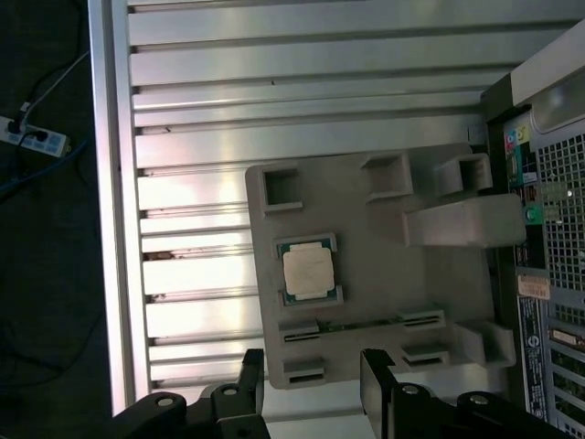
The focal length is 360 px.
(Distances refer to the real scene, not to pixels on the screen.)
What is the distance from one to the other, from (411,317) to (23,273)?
49.07 inches

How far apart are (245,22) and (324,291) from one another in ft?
0.87

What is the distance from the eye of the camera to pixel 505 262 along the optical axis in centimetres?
32.9

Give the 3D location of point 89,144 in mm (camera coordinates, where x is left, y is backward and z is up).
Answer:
(638, -1136, 256)

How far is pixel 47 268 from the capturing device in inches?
44.29

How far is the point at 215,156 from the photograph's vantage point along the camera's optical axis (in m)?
0.34

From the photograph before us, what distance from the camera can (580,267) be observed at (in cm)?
25.6

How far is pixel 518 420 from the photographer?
9.5 centimetres

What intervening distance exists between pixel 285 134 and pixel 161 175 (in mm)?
124

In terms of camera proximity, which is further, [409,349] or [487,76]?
[487,76]

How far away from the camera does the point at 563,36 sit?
23.9cm

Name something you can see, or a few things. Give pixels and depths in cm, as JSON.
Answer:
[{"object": "holder", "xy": [366, 220], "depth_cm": 33.7}, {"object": "cpu", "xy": [308, 271], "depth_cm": 31.9}]

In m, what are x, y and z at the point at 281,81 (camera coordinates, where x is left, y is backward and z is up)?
(0.010, -0.347, 0.137)

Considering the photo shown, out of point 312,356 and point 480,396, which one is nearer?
point 480,396

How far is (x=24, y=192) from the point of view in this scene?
1.12 m

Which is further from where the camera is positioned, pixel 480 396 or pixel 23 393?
pixel 23 393

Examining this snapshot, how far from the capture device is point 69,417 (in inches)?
44.16

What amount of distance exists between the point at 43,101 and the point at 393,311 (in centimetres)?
128.7
